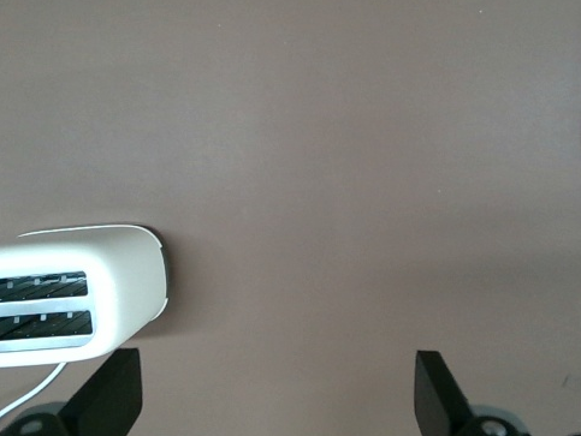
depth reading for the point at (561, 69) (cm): 58.7
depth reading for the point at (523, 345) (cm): 62.3
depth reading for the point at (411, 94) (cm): 60.2
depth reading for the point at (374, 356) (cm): 63.7
